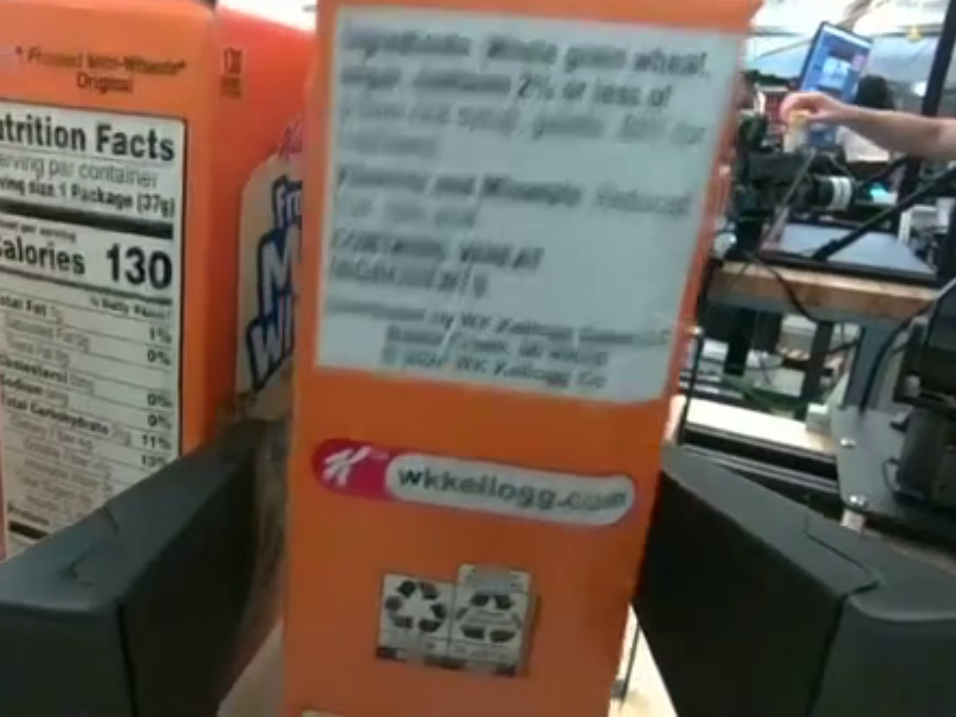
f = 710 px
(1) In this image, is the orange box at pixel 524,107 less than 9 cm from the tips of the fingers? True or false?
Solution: true
